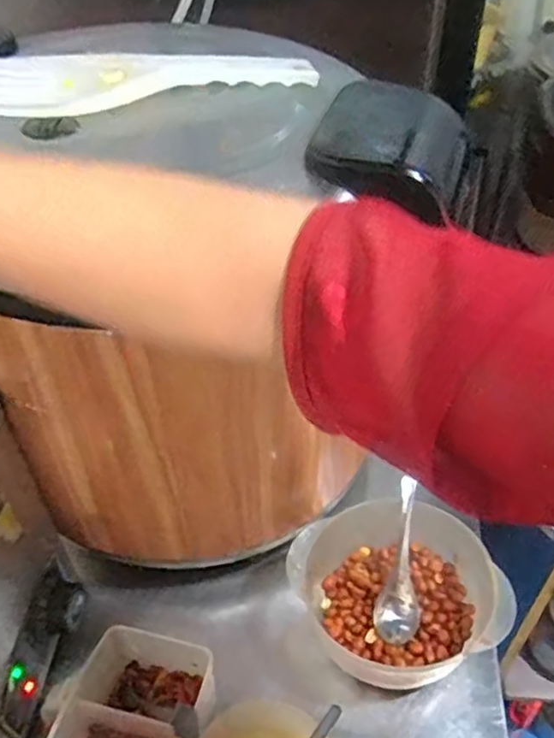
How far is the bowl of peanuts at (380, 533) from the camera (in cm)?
58.2
